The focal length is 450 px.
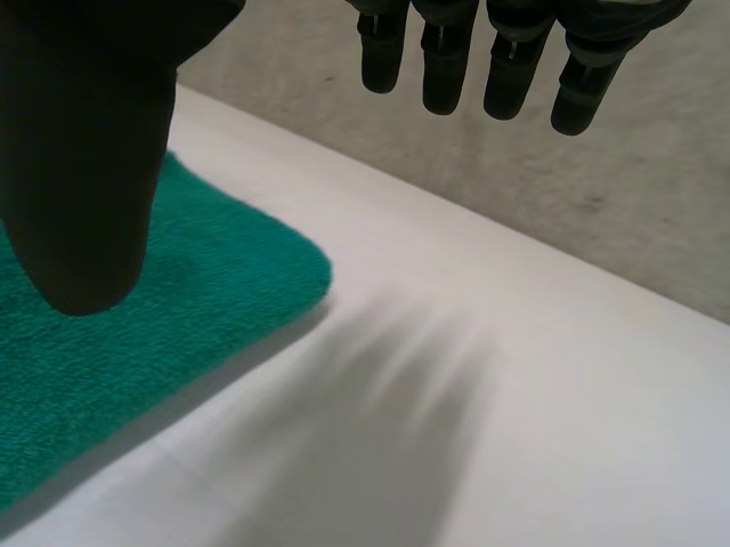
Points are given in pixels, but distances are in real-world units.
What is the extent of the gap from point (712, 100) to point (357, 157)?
1.459ft

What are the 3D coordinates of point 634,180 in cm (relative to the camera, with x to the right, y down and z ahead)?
(33.1, -10.8, 53.8)

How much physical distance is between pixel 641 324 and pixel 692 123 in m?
0.239

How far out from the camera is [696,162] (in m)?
0.505

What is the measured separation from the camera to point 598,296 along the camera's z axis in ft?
1.608

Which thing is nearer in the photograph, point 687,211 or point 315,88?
point 687,211

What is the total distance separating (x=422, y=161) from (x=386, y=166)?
0.196ft

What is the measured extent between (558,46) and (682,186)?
0.221 m

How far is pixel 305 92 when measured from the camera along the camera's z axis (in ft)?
2.349

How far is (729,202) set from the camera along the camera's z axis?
0.501 meters

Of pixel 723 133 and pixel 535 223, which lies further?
pixel 535 223

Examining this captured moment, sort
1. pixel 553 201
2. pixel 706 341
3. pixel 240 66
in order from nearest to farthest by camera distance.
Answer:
pixel 706 341 < pixel 553 201 < pixel 240 66

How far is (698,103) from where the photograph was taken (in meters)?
0.490

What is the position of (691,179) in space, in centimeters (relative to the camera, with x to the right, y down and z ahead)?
(38.0, -10.4, 51.2)

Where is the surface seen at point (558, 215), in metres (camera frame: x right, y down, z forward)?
(0.260, -0.071, 0.591)

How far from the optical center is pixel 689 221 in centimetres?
52.4

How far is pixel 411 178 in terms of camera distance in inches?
26.49

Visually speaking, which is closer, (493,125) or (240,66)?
(493,125)

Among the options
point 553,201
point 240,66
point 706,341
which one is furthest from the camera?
point 240,66

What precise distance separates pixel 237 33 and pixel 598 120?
22.59 inches

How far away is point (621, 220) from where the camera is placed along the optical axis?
1.829 ft

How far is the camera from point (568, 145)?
0.561m

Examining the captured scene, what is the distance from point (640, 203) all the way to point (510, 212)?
0.506ft
